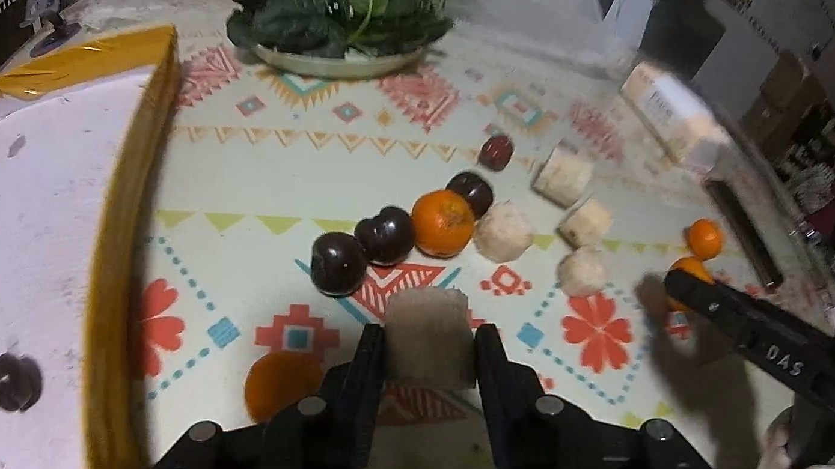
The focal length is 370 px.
(1) Would a computed width ratio of the orange at 442,215 over the white foam box at 672,112 above one be a mistake?
Solution: yes
(2) Is this statement false or true: the orange at 442,215 is smaller than the white foam box at 672,112 in real life?
Solution: true
